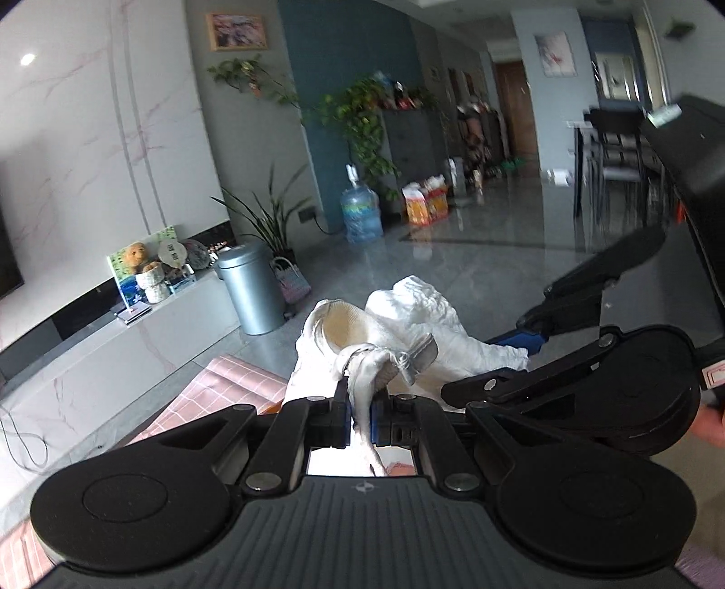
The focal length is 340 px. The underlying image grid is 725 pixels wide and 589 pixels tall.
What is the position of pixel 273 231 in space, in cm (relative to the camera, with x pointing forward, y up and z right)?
(184.0, 40.4, -51.5)

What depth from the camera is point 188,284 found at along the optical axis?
1471 millimetres

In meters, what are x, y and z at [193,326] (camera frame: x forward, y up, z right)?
(1.445, -0.113, -0.801)

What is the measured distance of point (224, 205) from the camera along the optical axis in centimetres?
175.2

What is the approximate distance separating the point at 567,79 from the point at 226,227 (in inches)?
154.76

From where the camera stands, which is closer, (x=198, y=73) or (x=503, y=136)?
(x=198, y=73)

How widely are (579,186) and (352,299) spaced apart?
78.23 inches

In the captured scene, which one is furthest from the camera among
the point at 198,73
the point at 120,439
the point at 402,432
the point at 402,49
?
the point at 402,49

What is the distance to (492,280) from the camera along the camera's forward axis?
159.5cm

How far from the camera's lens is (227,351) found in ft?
4.910

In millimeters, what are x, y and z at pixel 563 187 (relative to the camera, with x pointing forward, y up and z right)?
(3134, 1273, 2192)

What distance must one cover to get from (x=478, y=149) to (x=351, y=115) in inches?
108.38

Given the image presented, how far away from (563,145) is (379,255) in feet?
9.850

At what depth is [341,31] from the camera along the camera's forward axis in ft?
7.314

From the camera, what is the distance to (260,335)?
1578mm

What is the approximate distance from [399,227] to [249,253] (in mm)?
1524

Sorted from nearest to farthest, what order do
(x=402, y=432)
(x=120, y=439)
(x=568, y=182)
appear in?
(x=402, y=432) → (x=120, y=439) → (x=568, y=182)

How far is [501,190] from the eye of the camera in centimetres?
335.1

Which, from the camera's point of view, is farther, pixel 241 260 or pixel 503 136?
pixel 503 136

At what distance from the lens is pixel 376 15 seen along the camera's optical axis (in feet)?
8.239

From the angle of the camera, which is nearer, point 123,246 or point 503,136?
point 123,246

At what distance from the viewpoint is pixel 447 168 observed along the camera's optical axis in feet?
10.671

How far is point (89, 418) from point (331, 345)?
150.9cm
